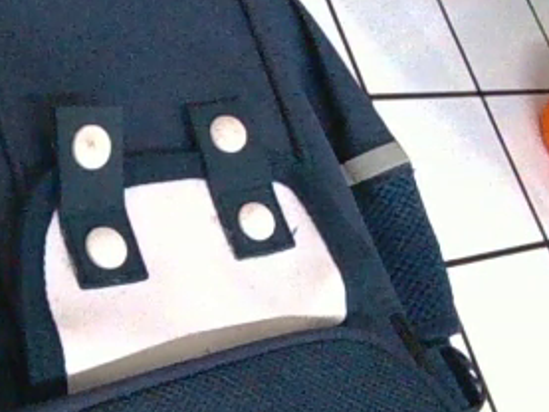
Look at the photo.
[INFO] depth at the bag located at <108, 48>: 27 cm
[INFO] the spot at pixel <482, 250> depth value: 45 cm
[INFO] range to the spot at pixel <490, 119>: 51 cm
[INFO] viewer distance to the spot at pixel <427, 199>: 44 cm
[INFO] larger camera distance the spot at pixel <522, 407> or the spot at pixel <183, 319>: The spot at pixel <522, 407>
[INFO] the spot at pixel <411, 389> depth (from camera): 25 cm
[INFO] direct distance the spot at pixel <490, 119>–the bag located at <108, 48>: 31 cm
